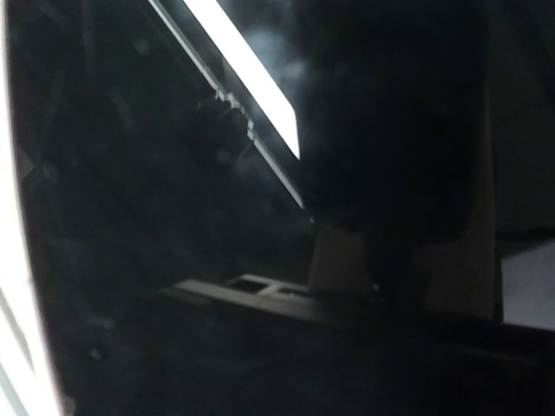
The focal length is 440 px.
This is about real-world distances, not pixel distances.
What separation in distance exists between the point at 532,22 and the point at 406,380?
0.10 metres

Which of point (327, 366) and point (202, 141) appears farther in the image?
point (202, 141)

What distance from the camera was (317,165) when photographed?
12.2 cm

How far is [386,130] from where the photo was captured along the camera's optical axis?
11.8 centimetres

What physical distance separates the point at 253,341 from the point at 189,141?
2.50 inches

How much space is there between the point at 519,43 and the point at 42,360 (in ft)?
0.59

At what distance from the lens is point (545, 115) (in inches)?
4.50

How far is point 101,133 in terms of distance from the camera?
0.13m

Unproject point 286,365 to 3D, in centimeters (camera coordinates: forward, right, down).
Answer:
(9.2, 0.3, 3.4)

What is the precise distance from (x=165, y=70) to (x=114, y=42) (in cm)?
2.0

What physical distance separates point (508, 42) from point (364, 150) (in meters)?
0.05

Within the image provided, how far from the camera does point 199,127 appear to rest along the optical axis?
12.9 cm

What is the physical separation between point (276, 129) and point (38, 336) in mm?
104

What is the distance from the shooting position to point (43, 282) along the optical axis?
0.14 m

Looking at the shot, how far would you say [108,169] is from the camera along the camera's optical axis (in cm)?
13.3

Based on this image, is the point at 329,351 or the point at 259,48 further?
the point at 259,48

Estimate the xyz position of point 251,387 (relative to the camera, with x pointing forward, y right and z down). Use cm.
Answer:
(9.3, -0.5, 3.9)

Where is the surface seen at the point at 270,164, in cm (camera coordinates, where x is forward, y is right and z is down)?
(12.6, -0.1, -1.3)

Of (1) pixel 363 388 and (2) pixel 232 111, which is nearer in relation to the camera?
(1) pixel 363 388

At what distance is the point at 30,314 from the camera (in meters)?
0.14

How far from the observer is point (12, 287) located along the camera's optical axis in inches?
5.34
